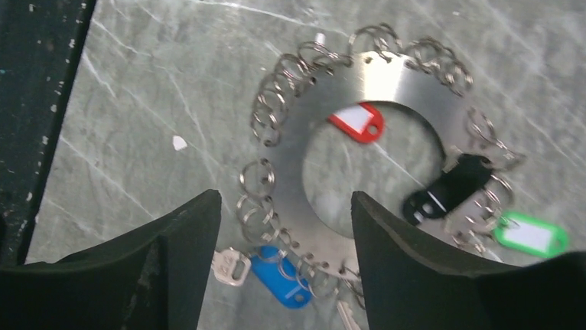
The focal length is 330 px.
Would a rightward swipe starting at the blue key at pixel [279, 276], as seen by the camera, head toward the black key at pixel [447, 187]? Yes
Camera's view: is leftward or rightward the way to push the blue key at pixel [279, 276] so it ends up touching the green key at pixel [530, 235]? Rightward
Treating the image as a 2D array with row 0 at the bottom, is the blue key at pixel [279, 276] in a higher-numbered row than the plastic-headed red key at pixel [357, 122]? No
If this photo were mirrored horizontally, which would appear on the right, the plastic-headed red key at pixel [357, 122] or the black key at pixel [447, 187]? The plastic-headed red key
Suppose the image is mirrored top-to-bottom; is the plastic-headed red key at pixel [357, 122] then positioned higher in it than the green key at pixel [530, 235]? No
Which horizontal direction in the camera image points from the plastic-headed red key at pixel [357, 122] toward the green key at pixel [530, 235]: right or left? Right
